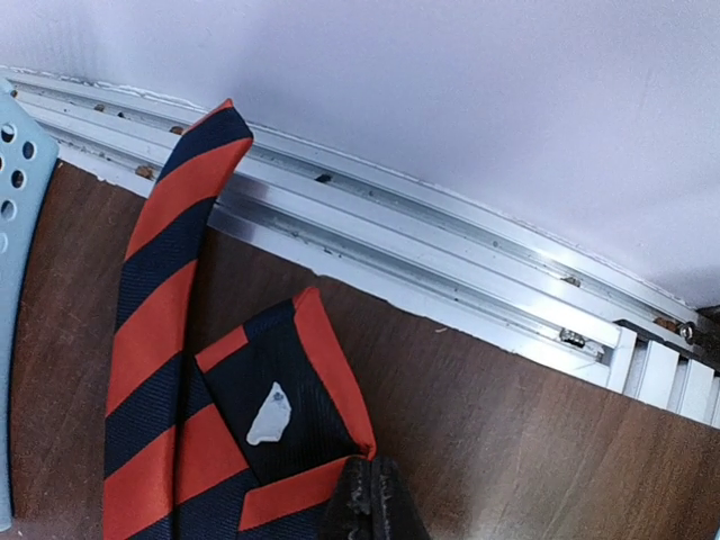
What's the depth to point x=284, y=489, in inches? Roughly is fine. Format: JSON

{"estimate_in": 4}

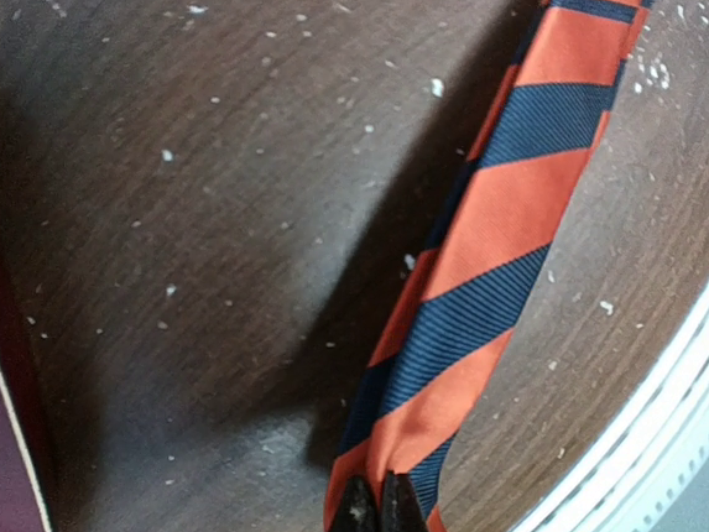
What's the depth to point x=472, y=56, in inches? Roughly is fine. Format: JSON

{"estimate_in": 4}

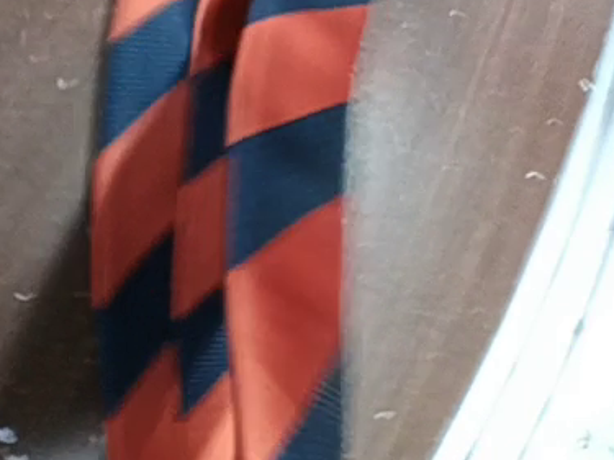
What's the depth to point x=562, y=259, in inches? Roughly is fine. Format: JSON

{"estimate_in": 8}

